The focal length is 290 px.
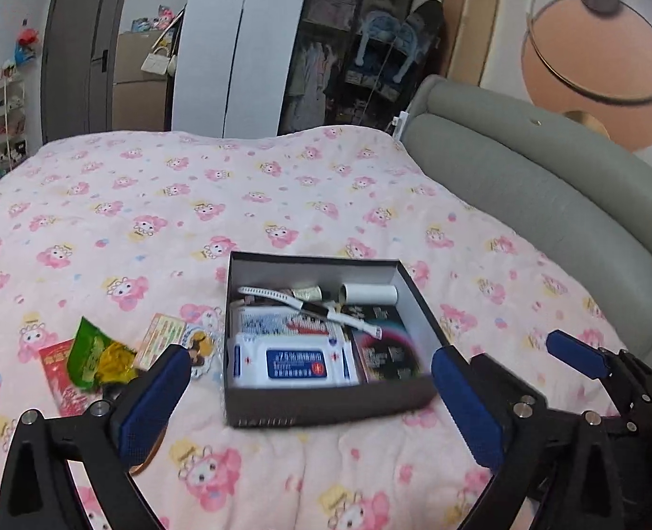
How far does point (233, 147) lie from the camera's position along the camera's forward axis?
3.235 ft

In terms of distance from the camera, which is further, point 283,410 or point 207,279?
point 207,279

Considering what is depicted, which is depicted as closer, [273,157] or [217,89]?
[273,157]

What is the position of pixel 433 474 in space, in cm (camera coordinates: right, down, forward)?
(14.5, 27.2, 29.0)

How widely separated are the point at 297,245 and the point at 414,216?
14.04 inches

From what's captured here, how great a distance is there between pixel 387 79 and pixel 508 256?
184.1 cm

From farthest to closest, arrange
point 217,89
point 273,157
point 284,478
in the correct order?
point 217,89 → point 273,157 → point 284,478

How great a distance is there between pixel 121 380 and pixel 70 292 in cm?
22.8

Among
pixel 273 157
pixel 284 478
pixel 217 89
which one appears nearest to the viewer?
pixel 284 478

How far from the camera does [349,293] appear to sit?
495 millimetres

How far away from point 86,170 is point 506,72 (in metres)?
1.765

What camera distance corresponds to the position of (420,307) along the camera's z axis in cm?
45.0

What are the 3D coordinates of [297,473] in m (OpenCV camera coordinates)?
(-0.030, 0.248, 0.282)

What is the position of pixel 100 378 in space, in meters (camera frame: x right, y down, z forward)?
(-0.301, 0.155, 0.282)

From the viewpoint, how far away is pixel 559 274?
587 mm

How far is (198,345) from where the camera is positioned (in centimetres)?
38.6

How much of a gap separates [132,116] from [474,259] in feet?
7.485

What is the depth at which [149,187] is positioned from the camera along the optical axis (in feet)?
2.336

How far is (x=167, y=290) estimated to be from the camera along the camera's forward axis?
451mm

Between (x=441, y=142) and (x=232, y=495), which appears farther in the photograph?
(x=441, y=142)

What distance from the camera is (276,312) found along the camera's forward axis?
44.4cm

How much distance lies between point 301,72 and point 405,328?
196.4 cm

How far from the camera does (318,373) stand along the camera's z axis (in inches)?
13.73
